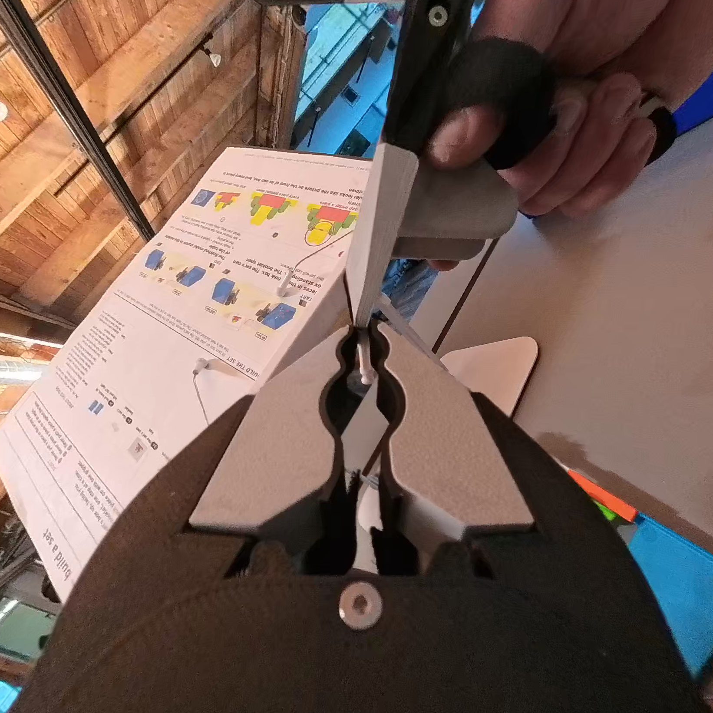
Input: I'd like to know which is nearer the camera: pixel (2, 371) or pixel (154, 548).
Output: pixel (154, 548)
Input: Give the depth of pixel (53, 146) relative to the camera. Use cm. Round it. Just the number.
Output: 287
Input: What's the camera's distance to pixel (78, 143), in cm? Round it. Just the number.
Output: 274
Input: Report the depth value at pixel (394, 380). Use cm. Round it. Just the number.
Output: 10
